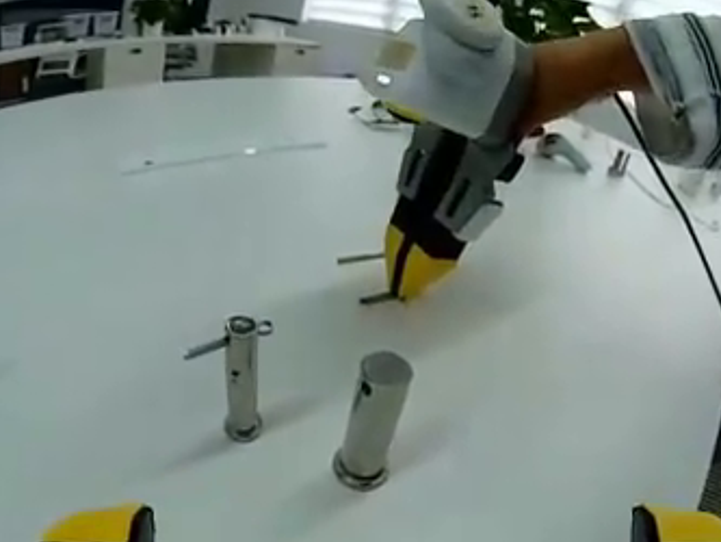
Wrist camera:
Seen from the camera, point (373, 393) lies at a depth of 160 mm.
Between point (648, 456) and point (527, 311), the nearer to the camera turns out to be point (648, 456).
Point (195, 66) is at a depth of 3913 mm.
